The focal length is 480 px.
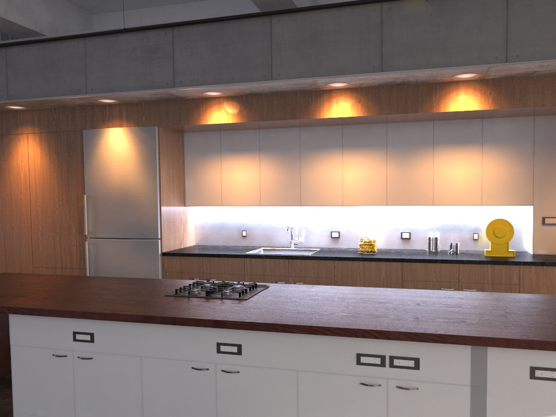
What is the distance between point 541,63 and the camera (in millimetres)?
3889

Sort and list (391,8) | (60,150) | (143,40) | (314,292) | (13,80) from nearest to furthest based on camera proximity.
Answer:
(314,292) < (391,8) < (143,40) < (13,80) < (60,150)

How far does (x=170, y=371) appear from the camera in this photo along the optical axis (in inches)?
119

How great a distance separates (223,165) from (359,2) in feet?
8.09

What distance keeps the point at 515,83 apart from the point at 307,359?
3.20 m

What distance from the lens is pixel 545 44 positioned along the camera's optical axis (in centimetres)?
382

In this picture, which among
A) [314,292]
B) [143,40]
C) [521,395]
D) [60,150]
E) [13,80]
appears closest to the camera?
[521,395]

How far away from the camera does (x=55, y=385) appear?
325 centimetres

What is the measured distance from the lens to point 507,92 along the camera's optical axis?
436 cm

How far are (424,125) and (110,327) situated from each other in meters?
3.64

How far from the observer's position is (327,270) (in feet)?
16.0

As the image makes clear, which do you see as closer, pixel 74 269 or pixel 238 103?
pixel 238 103

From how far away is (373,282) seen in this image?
4772 mm

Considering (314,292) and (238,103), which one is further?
(238,103)

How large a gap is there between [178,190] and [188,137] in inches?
26.0

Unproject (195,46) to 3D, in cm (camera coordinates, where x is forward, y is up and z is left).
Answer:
(460, 165, 98)

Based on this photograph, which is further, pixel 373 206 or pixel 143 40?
pixel 373 206

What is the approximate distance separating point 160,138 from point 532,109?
3.79 m

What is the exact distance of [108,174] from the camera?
542 cm

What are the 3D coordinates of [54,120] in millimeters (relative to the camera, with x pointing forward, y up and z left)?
(5648, 1154, 2873)

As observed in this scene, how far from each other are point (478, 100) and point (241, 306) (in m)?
2.94

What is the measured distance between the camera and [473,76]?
169 inches

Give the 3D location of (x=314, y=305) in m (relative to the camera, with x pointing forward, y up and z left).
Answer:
(3.10, -0.56, -0.10)
